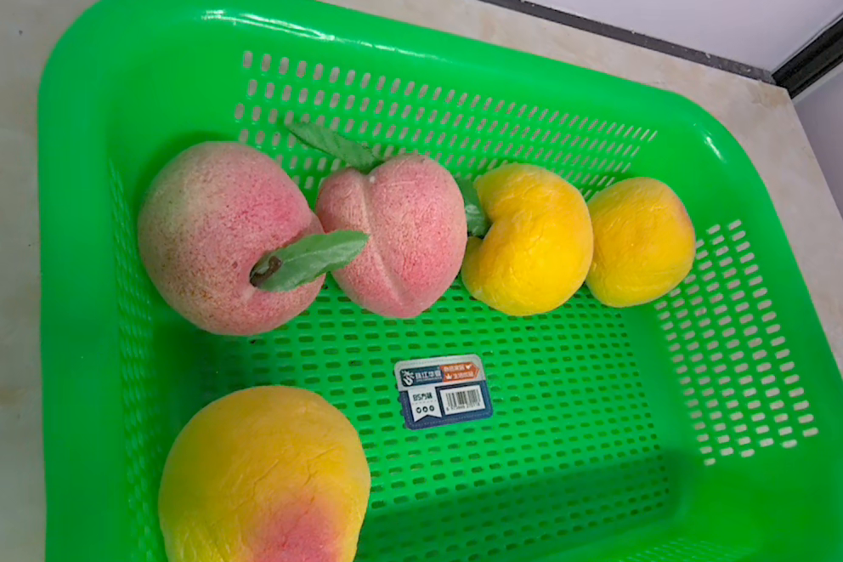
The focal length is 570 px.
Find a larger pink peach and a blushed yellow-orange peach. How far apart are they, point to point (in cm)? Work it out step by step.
Larger pink peach: pixel (228, 207), depth ≈ 20.3 cm
Blushed yellow-orange peach: pixel (267, 476), depth ≈ 17.5 cm
Difference across the image ≈ 8.7 cm
Depth difference = 20.3 − 17.5 = 2.8 cm
Distance = √(difference across the image² + depth difference²) = √(8.7² + 2.8²) = 9.1 cm
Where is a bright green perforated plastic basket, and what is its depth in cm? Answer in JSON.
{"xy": [658, 497], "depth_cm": 35.5}
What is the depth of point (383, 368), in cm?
29.3
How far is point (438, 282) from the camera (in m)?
0.264
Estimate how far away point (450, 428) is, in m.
0.301
